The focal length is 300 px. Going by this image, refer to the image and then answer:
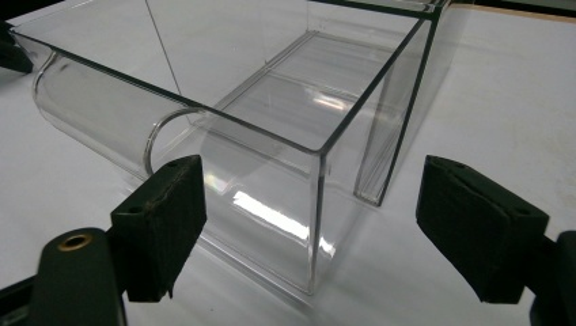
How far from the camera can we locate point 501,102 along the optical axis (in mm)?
237

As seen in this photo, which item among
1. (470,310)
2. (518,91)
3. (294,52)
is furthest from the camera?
(294,52)

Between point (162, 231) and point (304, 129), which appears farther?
point (304, 129)

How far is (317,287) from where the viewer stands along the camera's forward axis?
5.76 inches

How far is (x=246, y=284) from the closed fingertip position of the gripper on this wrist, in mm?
73

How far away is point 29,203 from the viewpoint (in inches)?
7.52

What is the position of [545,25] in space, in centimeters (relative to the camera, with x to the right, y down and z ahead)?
(28.4, -15.2, 32.4)

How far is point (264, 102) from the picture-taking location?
25.1cm

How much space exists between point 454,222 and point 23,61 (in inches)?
15.59

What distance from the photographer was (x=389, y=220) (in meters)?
0.170

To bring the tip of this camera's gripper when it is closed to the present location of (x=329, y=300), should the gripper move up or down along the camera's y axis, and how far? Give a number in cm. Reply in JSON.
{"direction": "down", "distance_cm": 6.0}

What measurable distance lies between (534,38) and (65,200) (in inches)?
17.48

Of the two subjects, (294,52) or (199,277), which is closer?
(199,277)

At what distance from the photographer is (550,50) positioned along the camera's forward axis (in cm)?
28.7

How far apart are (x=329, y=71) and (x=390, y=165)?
0.521ft

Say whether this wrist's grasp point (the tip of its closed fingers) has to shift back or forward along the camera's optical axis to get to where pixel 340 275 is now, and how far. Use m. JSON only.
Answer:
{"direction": "forward", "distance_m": 0.038}

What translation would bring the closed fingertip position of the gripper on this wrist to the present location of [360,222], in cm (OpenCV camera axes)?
(3.3, 2.8, 5.8)

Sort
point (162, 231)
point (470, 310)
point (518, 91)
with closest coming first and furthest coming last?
point (162, 231), point (470, 310), point (518, 91)

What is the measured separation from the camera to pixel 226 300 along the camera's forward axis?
0.474 ft

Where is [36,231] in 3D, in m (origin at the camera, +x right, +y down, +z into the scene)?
(-0.151, 0.041, 0.176)

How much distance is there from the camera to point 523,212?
0.214 feet

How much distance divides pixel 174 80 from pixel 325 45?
0.568 feet

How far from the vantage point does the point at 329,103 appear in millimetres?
245

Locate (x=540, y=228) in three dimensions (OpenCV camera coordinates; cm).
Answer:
(5.5, 1.4, 6.4)

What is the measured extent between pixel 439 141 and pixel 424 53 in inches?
5.01

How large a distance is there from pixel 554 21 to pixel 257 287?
425mm

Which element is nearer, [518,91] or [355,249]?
[355,249]
